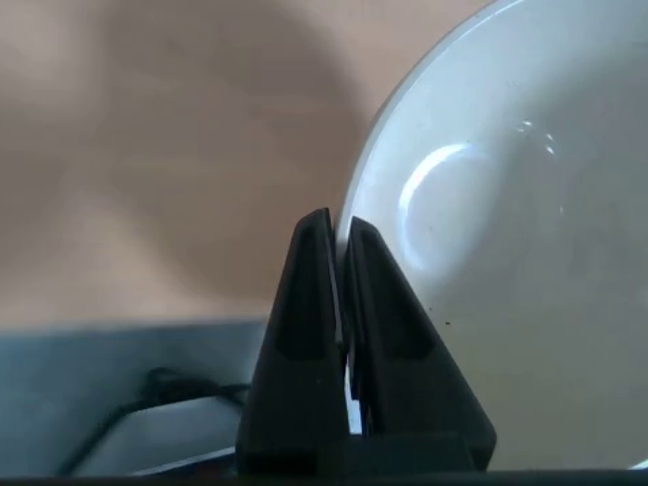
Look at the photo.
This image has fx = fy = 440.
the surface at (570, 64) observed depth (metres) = 0.145
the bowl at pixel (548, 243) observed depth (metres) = 0.182
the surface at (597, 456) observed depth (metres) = 0.149
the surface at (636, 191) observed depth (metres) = 0.168
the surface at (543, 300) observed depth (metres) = 0.182
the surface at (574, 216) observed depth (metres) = 0.178
